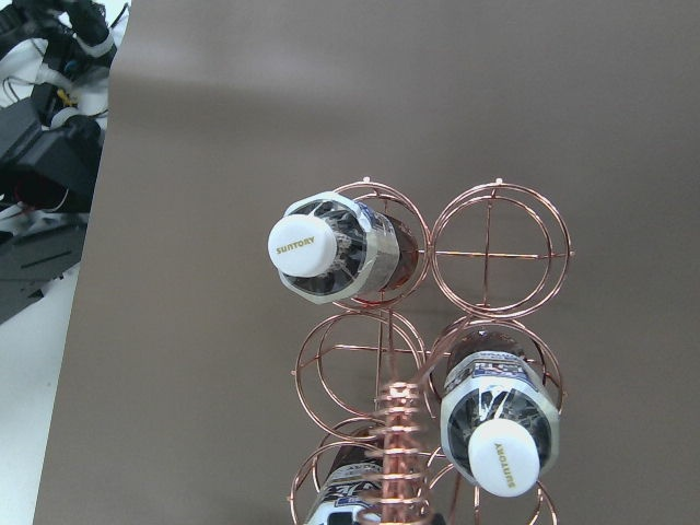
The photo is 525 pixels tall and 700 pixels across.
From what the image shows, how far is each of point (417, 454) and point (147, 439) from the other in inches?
13.85

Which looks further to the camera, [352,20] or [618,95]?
[352,20]

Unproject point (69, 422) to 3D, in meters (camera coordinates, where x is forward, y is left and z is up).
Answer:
(0.534, 0.296, -0.165)

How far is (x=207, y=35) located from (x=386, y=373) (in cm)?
38.5

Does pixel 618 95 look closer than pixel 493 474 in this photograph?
No

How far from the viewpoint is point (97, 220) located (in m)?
0.533

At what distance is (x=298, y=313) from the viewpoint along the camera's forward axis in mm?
502

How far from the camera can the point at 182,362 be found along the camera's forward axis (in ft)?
1.699

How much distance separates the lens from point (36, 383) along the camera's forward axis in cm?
64.5

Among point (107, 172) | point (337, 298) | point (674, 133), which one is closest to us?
point (337, 298)

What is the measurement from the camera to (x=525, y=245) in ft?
1.549

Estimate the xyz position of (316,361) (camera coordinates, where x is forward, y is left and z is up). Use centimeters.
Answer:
(49.9, 3.3, -9.4)

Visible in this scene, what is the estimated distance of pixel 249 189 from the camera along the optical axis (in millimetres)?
511

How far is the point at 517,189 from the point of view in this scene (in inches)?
18.31

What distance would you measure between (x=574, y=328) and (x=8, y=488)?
705 mm

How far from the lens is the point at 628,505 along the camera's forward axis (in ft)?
1.493

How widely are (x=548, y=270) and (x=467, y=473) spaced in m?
0.265

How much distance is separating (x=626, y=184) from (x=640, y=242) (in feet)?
0.177

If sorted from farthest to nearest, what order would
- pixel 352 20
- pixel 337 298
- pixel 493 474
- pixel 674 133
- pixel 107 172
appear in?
pixel 107 172
pixel 352 20
pixel 674 133
pixel 337 298
pixel 493 474

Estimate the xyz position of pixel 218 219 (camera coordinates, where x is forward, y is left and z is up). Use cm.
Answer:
(51.5, 13.4, 4.7)

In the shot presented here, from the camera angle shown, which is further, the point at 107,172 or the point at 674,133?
the point at 107,172

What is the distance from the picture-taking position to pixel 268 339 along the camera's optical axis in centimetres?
50.6

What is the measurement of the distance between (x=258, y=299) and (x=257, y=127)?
17.2 centimetres
